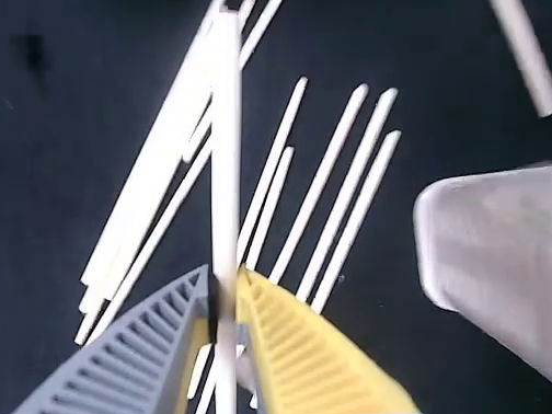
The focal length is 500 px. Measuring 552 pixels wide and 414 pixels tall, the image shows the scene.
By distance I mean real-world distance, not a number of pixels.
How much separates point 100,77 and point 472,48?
0.21 meters

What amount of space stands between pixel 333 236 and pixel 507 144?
0.10 metres

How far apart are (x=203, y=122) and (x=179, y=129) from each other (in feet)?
0.05

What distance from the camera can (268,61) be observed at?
0.28m

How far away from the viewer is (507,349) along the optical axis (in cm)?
28.2

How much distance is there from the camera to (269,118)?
282 mm

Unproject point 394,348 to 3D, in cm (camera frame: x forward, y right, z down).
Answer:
(28.6, 6.6, 7.9)

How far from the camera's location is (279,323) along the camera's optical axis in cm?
11.5

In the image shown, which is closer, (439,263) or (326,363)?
(326,363)

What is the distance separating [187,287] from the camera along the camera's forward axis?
0.13m

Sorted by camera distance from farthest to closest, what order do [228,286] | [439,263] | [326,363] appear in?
1. [439,263]
2. [228,286]
3. [326,363]

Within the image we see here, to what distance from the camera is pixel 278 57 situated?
28.0 cm

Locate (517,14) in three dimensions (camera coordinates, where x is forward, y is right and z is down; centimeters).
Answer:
(27.4, 12.8, -10.2)

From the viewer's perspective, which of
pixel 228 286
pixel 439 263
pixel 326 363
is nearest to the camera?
pixel 326 363

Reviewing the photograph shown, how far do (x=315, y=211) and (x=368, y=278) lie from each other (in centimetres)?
4.8

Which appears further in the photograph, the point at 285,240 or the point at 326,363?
the point at 285,240

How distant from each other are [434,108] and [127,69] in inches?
6.86

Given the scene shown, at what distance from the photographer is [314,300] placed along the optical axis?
284 millimetres

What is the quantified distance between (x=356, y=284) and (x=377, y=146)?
7.8 centimetres

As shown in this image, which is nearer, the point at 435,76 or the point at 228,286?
the point at 228,286

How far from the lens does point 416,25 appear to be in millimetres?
276

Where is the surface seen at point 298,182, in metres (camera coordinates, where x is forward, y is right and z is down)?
(0.283, 0.013, -0.014)

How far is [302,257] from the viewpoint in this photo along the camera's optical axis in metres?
0.28
